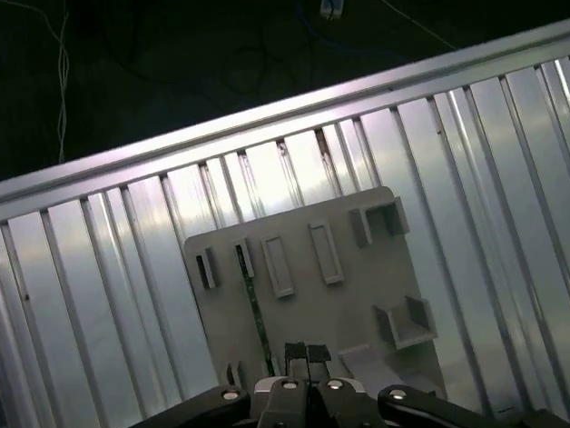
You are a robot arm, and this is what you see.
I'd like the distance from the camera to the grey holder plate at 356,298. Answer: 341 millimeters
Identify the one closer to the camera: the point at 538,53 or the point at 268,22. Answer: The point at 538,53
Straight-line distance, the point at 538,53 to the grey holder plate at 356,298? Answer: 314 millimeters
Please determine how far apart the point at 268,22 and the point at 499,393 are. Answer: 1205 millimeters
Say the depth of the point at 386,187. Answer: 349 millimeters
How far away from the viewer does the point at 114,181 sit? Answer: 346 millimeters
